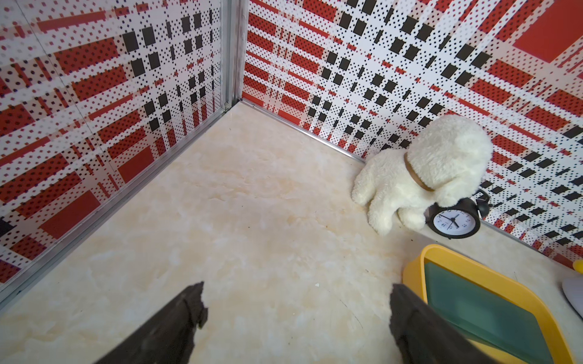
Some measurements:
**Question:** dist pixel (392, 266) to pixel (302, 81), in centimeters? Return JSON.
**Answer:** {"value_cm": 43.1}

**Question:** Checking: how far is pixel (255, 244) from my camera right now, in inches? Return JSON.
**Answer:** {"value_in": 13.1}

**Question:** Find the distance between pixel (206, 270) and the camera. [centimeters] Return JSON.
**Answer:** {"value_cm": 29.3}

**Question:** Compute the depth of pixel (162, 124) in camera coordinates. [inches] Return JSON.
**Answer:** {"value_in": 15.8}

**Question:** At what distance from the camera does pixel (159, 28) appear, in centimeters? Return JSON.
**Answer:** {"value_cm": 31.0}

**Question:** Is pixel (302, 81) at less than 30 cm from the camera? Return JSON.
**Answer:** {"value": false}

